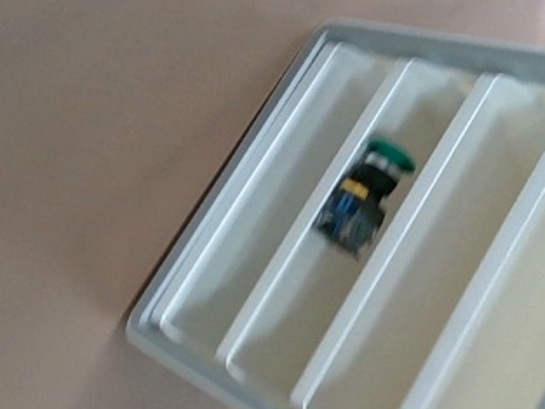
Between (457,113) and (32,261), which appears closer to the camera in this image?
(32,261)

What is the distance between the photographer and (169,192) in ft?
1.577

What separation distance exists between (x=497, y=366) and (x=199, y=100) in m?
0.263

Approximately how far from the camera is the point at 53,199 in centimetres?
41.6

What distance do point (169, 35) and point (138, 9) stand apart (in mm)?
28

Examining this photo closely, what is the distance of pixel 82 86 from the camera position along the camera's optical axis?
0.409 m

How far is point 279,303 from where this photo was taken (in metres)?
0.446

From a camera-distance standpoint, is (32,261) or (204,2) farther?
(204,2)

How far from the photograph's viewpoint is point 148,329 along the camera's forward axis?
46.7 cm

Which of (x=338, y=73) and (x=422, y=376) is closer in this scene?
(x=422, y=376)

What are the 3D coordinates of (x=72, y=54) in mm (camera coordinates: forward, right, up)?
(399, -115, 85)

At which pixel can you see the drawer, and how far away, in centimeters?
(307, 298), 44.5 centimeters

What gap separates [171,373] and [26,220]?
19.4cm

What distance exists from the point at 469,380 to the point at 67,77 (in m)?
0.284

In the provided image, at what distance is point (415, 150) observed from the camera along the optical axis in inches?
18.36

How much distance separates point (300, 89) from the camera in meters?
0.516

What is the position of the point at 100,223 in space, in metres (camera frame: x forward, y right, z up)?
(0.446, -0.113, -0.013)

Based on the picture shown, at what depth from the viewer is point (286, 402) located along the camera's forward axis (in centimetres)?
39.2
